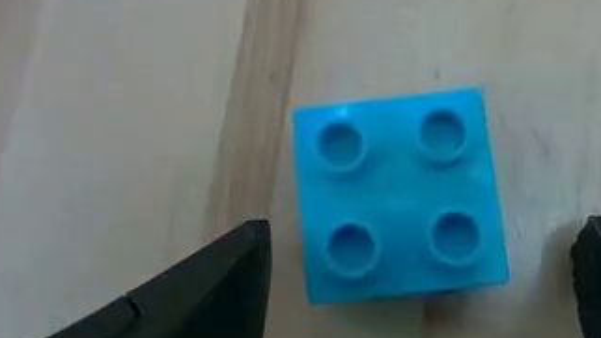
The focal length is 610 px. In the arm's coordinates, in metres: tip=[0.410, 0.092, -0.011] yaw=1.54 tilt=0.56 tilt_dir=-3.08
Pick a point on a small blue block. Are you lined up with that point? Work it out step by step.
Small blue block: pixel (400, 221)
Where the gripper would land: (423, 241)
Offset right in the picture ≈ -0.004 m
Offset up in the picture ≈ 0.003 m
Picture right, in the arm's axes = (cos(yaw), sin(yaw)) = (cos(1.54), sin(1.54)) = (0.031, 1.000)
Picture up, in the arm's axes = (-sin(yaw), cos(yaw)) = (-1.000, 0.031)
Move = offset right × picture right + offset up × picture up = -0.004 × (0.031, 1.000) + 0.003 × (-1.000, 0.031) = (-0.003, -0.004) m
New position = tip + move = (0.410, 0.092) + (-0.003, -0.004) = (0.407, 0.088) m
Distance to move = √((-0.003)² + (-0.004)²) = 0.005 m
Lined up (within 0.02 m)? 0.005 < 0.02, so yes
